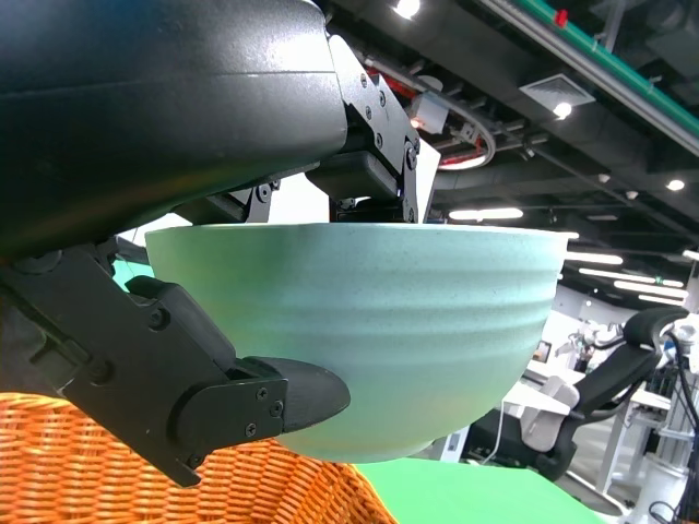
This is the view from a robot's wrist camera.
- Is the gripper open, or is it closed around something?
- It is partly closed, with its fingers gripping an object's wall.
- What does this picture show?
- A black robot gripper holds a pale green bowl near an orange wicker basket and a bright green surface, with an office-like room behind.
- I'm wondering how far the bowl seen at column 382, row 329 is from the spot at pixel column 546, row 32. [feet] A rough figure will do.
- 12 ft
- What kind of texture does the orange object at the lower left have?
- A woven, wicker-like texture
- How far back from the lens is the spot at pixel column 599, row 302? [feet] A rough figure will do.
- 19 ft
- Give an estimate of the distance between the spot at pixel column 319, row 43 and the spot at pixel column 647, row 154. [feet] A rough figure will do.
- 18 ft
